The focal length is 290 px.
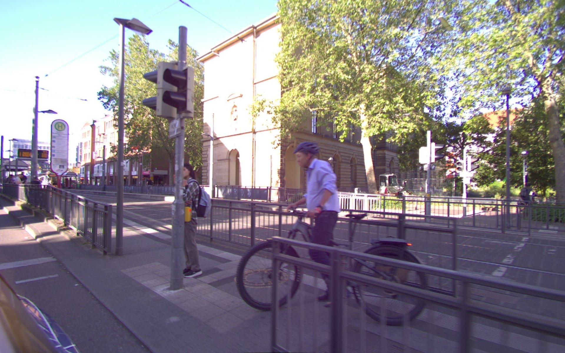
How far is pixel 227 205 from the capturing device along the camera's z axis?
56.4 feet

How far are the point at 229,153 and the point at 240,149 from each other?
174 cm

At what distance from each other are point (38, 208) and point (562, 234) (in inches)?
743

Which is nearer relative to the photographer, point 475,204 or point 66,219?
point 66,219

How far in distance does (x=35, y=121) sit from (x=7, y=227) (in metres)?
7.42

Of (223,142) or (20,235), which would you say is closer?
(20,235)

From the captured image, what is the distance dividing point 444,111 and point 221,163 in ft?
68.2

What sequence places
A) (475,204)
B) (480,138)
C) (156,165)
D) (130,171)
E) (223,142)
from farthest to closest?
(130,171) → (156,165) → (223,142) → (480,138) → (475,204)

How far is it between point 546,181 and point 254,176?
2544 cm

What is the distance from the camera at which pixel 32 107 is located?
1440cm

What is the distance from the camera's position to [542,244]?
23.1ft

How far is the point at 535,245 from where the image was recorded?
7.08 metres

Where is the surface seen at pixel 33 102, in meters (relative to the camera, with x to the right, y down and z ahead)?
(-11.98, -3.50, 14.39)

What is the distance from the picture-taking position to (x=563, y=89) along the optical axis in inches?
658

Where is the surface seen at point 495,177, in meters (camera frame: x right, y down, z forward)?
(20.49, 0.18, 27.72)

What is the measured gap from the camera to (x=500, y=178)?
27.4 m

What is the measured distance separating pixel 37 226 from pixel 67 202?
152cm

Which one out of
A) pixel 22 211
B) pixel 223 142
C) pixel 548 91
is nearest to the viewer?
pixel 22 211

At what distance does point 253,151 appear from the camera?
27.7 meters

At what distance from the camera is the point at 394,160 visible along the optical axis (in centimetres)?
4223

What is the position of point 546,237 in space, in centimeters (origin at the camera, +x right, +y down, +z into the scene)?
(739, 167, 808)

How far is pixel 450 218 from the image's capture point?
320 cm

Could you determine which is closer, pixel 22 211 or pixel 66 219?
pixel 66 219
